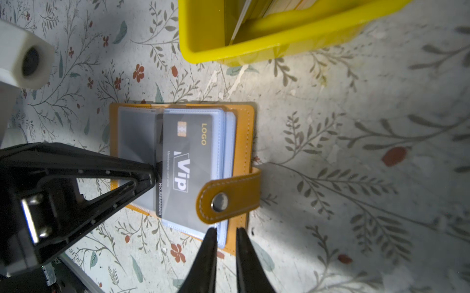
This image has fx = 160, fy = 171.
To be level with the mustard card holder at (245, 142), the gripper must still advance 4.0 centimeters.
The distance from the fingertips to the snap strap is 2.6 centimeters.
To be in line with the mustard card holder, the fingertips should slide 1.4 centimeters right.
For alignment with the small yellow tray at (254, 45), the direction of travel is right.
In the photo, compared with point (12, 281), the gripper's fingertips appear higher.
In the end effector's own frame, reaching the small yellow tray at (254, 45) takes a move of 1.3 centimeters right, 9.1 centimeters up and 2.0 centimeters forward.
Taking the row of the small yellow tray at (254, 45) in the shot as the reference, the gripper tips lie below it.
